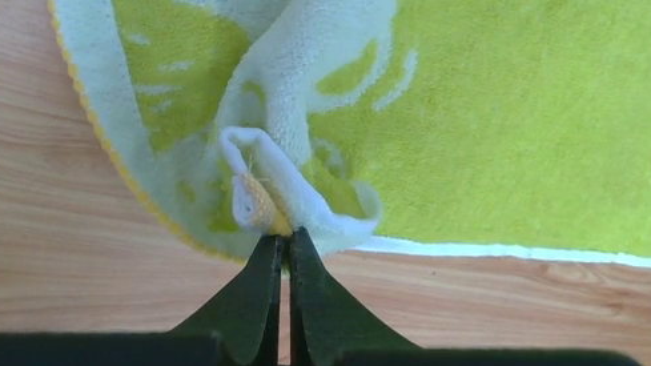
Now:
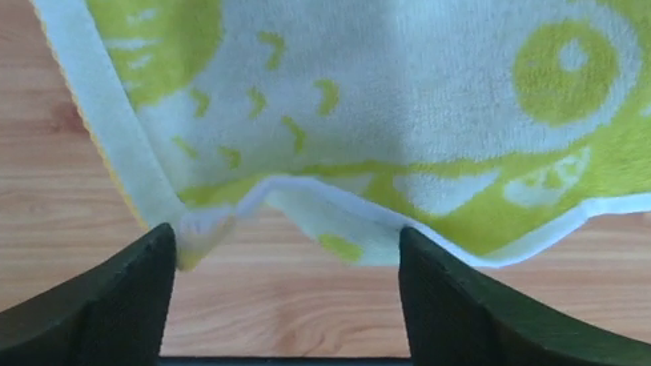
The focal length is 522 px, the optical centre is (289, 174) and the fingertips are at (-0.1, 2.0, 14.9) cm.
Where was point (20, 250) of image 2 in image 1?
[49, 210]
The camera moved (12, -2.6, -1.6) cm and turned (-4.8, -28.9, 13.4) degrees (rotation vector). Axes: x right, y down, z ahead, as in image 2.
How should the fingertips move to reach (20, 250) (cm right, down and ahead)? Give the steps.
Same point in image 1: (49, 210)
Lens distortion: small
With the camera's turn undone = (49, 210) rotated by (4.8, 28.9, -13.4) degrees = (334, 185)
Shift in x = 334 - 20 = 314 px
Pixels from centre = 334 - 289 = 45 px
Depth = (focal length * move right - pixels from centre * move ahead) / shift = (522 * 12 - 45 * (-1.6)) / 314 = (6264 - (-72)) / 314 = 6336 / 314 = 20.2 cm
Right of the camera = (x - centre x) * depth / focal length = (20 - 289) * 20.2 / 522 = -10.4 cm
Down from the camera = (y - centre y) * depth / focal length = (250 - 174) * 20.2 / 522 = 2.9 cm
Offset = (right, down, depth) - fingertips = (-10.4, 2.9, 20.2) - (-0.1, 2.0, 14.9) = (-10.3, 0.9, 5.3) cm
Between the fingers? no
